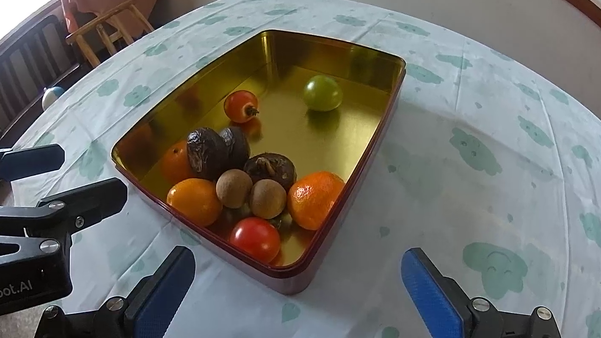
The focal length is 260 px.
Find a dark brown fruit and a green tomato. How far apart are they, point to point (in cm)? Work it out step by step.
Dark brown fruit: pixel (207, 150), depth ~ 17.7 cm
Green tomato: pixel (322, 94), depth ~ 24.1 cm
Offset across the image ~ 10.6 cm
Depth offset = 24.1 - 17.7 = 6.4 cm
Straight-line distance = sqrt(offset across the image**2 + depth offset**2) = sqrt(10.6**2 + 6.4**2) = 12.4 cm
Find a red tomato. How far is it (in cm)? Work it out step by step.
Position in the image: (252, 234)
Edge pixels: (236, 224), (278, 251)
Span in the image = sqrt((278 - 236)**2 + (251 - 224)**2) = 50 px
True span ~ 3.1 cm
Distance = focal length * true span / span in the image = 260 * 3.1 / 50 = 16.1 cm
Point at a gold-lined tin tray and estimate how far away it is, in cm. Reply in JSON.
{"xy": [273, 64], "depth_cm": 31.6}
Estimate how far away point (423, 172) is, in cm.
20.9
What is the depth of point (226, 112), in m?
0.245
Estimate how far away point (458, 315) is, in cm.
5.7
